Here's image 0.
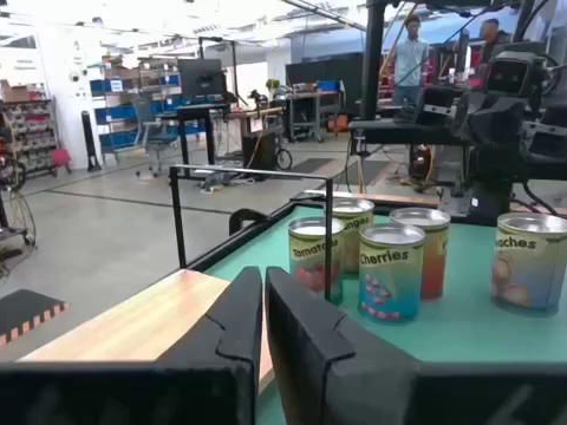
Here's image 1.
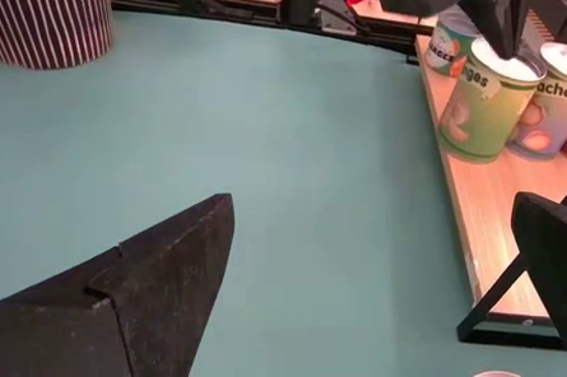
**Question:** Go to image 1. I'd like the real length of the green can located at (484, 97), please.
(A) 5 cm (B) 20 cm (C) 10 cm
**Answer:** C

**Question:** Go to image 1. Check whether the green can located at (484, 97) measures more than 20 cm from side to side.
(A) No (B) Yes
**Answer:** A

